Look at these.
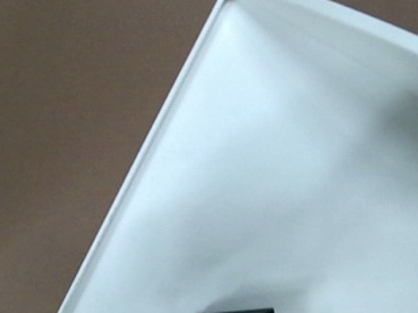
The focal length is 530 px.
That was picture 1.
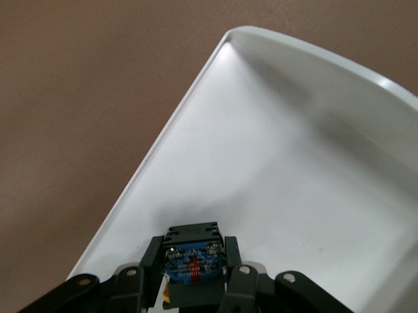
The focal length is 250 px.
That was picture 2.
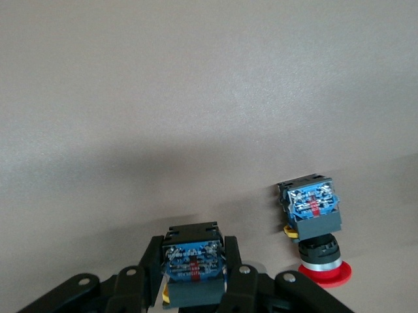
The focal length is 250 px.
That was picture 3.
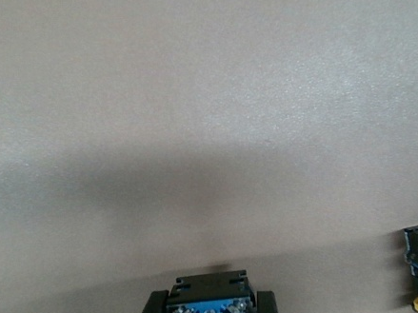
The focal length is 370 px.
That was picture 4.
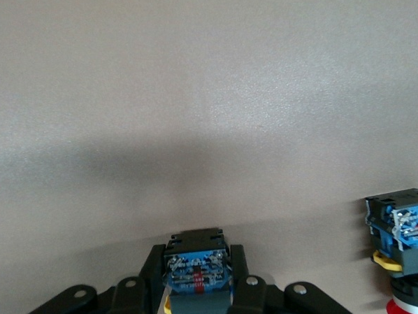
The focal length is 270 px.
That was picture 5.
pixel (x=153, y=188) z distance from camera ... 6.6 in
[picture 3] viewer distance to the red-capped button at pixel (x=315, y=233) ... 6.9 in
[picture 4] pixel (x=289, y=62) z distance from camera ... 6.7 in
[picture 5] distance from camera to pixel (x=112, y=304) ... 3.9 in
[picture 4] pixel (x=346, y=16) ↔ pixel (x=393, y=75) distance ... 1.4 in
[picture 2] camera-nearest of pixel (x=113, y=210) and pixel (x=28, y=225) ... Pixel (x=113, y=210)
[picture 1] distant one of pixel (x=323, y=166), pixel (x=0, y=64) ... Pixel (x=0, y=64)
